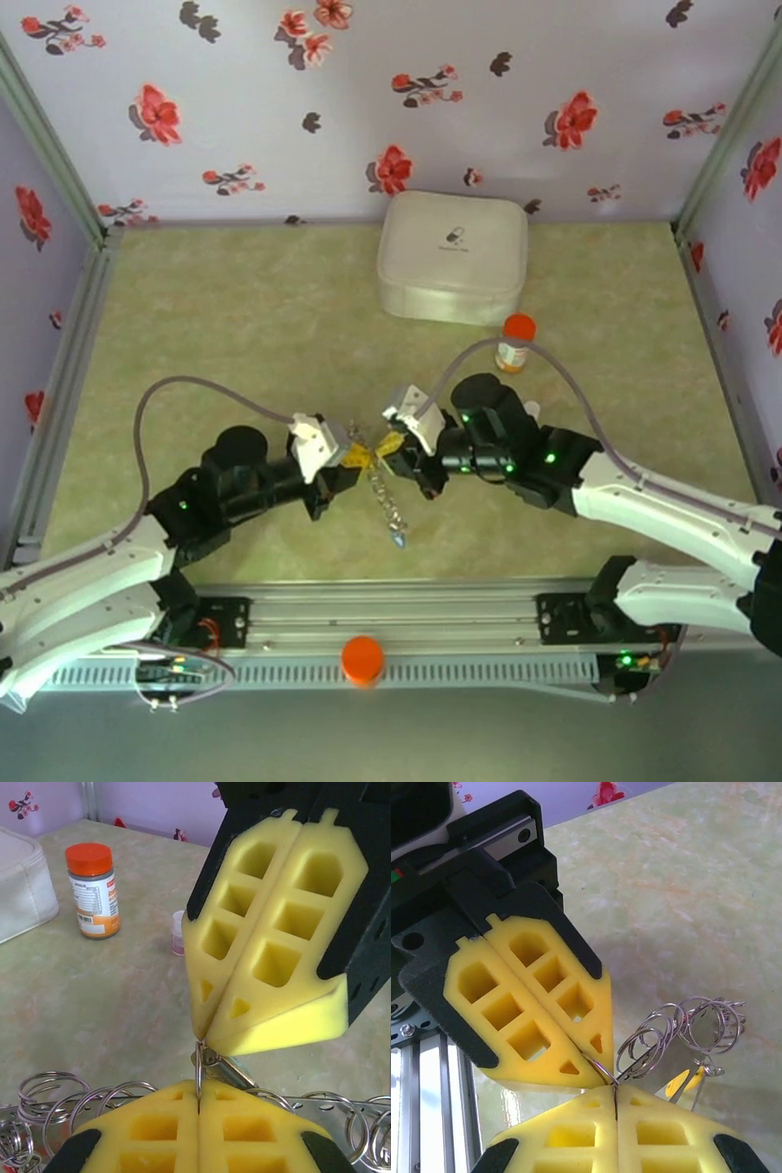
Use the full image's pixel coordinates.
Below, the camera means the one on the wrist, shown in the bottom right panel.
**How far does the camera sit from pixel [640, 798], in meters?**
0.543 meters

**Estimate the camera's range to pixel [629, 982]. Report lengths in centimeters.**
33.1 centimeters

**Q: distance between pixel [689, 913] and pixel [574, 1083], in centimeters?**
31.5 centimeters

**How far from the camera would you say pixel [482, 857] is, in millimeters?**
107 millimeters

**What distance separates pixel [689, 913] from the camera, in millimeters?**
368 millimeters

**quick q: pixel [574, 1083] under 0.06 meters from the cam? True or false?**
false

